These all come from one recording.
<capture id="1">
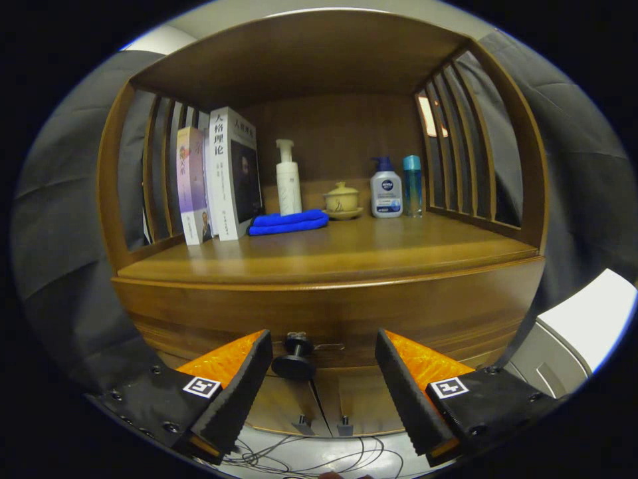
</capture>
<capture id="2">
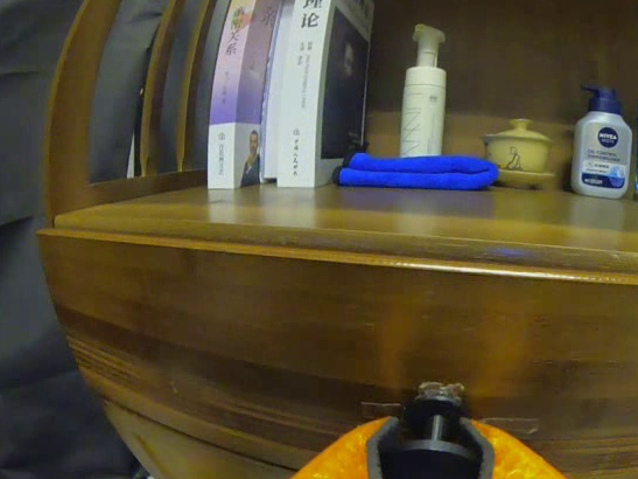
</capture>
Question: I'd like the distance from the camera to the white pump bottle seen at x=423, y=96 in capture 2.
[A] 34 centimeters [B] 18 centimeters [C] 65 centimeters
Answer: A

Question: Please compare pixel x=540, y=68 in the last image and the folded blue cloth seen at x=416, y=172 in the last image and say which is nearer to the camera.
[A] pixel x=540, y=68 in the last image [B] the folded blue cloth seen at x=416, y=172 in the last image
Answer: B

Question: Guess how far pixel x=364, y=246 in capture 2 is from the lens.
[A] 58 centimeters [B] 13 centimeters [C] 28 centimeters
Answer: B

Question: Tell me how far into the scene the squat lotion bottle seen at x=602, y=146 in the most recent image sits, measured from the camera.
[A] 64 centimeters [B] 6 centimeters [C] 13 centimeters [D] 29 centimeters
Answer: D

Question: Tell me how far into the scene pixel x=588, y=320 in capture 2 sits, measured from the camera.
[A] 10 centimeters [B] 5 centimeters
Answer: A

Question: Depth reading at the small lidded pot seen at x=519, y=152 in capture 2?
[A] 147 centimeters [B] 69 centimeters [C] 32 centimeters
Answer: C

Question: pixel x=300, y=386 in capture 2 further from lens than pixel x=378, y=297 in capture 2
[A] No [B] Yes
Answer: B

